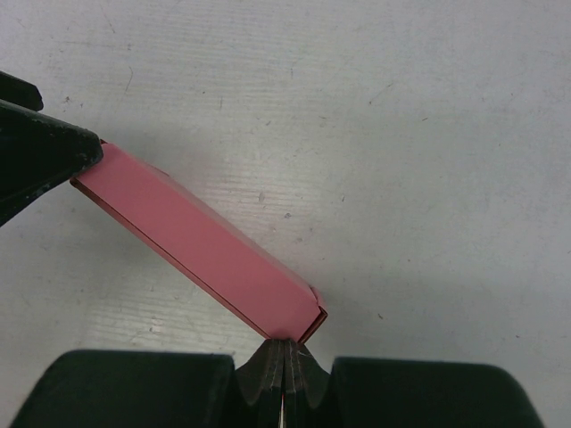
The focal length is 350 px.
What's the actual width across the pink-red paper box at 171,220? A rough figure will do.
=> 3 cm.
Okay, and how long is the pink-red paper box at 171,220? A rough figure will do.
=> 12 cm.
